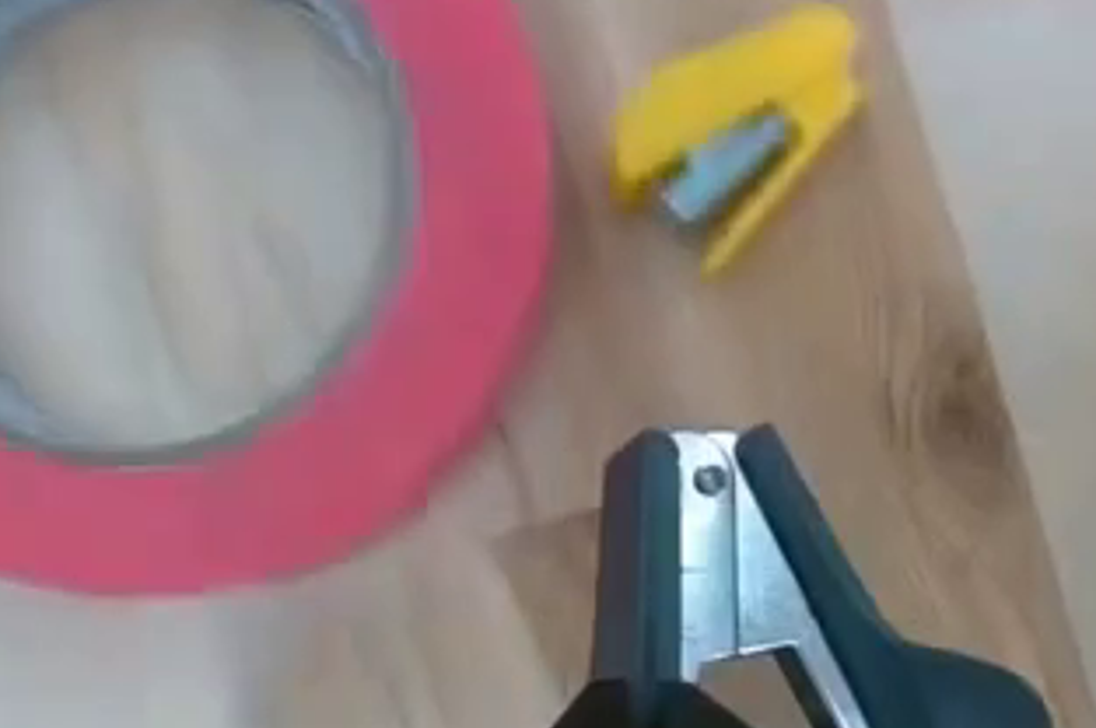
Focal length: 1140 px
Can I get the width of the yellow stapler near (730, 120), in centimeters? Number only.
2.4
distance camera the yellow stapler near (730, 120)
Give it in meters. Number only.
0.161
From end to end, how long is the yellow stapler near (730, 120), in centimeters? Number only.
3.7
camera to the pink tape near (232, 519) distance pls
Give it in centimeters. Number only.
15.6
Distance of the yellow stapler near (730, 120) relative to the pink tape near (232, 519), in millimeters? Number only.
90
